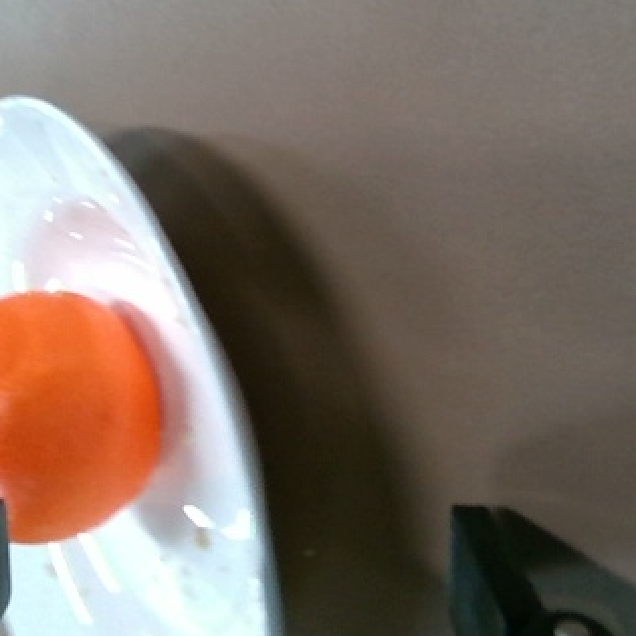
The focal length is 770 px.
What vertical offset, in the gripper frame, lies between the plate at pixel 147,617 and the gripper's approach axis?
(a) down by 7 cm (b) up by 7 cm
-> a
Compute the x-y correction (end-effector frame, no approach) needed to point the gripper at the orange at pixel 46,411.
(a) left by 5 cm; up by 1 cm (b) right by 5 cm; up by 1 cm
-> a
What depth would a depth sensor at the camera report for the plate at pixel 147,617?
(a) 25 cm (b) 36 cm
-> a
